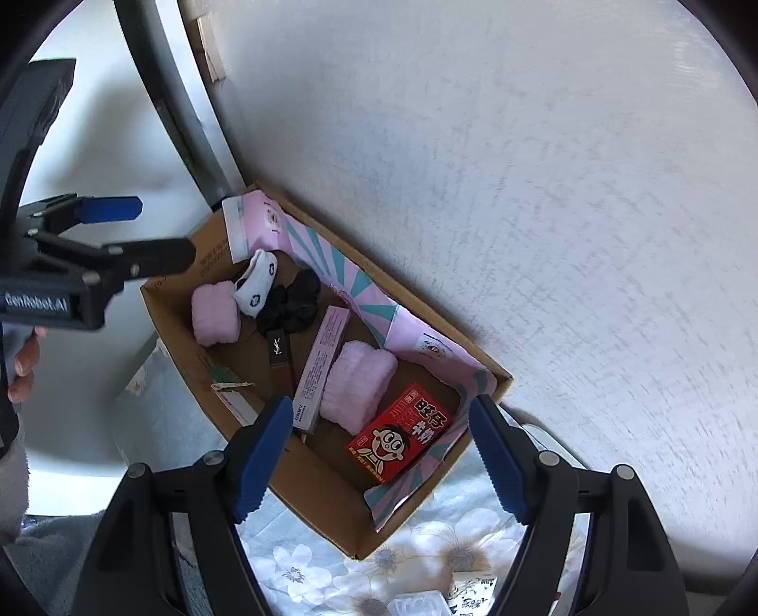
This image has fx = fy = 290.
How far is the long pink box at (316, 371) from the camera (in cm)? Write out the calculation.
Physical size ≈ 12.2 cm
Endpoints: (299, 429), (337, 307)
Apparent size = sqrt((337 - 299)^2 + (429 - 307)^2) = 128 px
Depth = focal length * physical size / apparent size = 290 * 12.2 / 128 = 27.6 cm
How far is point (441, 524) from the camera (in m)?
0.218
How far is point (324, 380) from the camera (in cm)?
25.8
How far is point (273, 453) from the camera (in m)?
0.086
